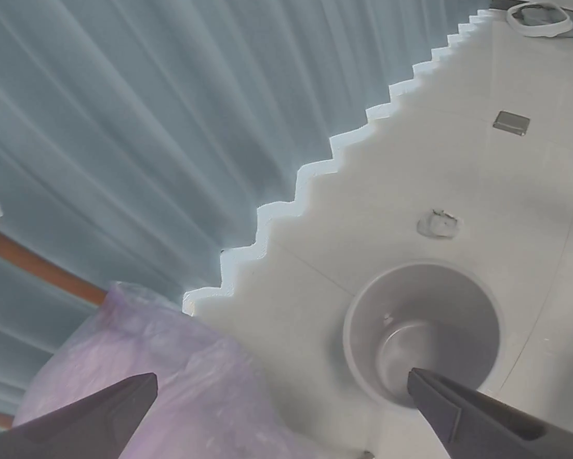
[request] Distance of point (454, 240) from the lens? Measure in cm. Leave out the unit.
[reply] 65.1
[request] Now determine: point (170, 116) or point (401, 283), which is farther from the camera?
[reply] point (170, 116)
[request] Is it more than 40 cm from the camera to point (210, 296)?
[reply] Yes
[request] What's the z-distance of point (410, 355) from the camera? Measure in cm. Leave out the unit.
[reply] 52.7
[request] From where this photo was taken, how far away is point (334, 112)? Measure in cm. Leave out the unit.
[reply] 97.6
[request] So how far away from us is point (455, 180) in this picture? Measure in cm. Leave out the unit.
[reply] 75.6
